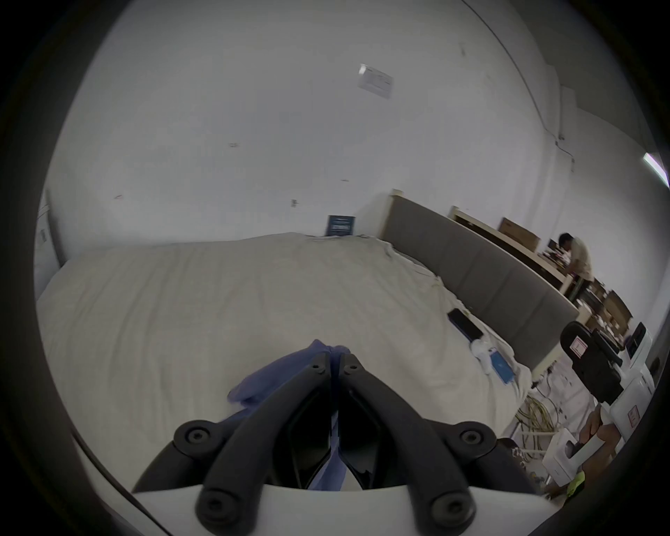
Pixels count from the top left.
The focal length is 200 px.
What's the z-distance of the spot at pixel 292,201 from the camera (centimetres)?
100 centimetres
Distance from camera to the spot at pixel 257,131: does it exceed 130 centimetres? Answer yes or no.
no
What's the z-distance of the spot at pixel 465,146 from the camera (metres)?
1.23 metres
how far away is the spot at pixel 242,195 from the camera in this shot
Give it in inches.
34 inches
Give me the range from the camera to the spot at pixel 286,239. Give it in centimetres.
100 centimetres
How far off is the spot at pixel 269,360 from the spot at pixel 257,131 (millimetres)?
934 millimetres
